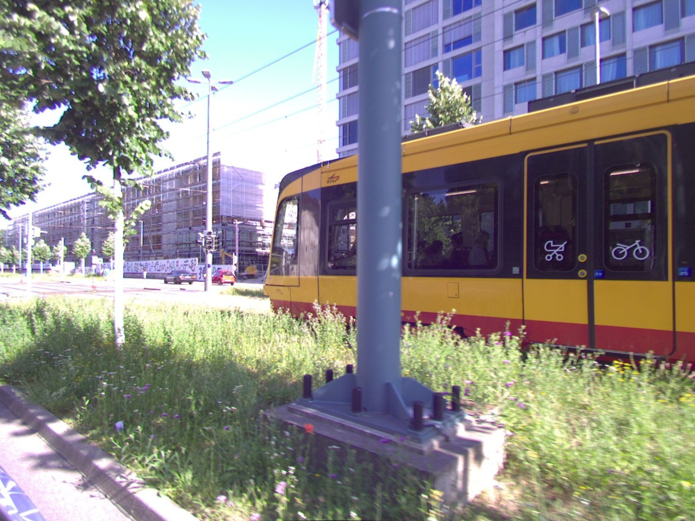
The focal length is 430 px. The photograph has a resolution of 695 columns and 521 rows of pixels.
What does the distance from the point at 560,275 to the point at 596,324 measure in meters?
0.66

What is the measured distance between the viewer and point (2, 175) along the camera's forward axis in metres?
12.7

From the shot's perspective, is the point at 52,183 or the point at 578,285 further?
the point at 52,183

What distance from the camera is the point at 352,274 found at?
7433mm

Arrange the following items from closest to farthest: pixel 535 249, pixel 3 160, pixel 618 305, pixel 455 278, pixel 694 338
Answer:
1. pixel 694 338
2. pixel 618 305
3. pixel 535 249
4. pixel 455 278
5. pixel 3 160

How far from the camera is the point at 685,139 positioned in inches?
179

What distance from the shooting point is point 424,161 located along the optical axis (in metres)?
6.58

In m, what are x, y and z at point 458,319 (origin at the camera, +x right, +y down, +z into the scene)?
(1.56, 0.81, 6.11)

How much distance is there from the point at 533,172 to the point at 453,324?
87.8 inches

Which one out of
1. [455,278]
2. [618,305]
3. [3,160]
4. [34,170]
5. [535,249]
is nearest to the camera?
[618,305]

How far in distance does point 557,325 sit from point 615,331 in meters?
0.60

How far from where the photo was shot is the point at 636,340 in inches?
188

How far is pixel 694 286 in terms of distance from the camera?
14.6 ft

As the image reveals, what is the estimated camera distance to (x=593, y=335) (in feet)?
16.6

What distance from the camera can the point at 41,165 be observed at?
13.6 meters

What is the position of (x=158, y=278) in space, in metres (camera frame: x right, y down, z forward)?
(-30.23, 2.88, 68.63)

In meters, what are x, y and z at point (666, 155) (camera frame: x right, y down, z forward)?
(3.36, -1.08, 4.65)

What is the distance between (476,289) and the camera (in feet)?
19.4

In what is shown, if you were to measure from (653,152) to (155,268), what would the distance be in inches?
2909

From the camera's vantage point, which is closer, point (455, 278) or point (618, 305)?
point (618, 305)

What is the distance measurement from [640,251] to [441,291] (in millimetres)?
2428

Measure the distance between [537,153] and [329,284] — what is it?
3.94m
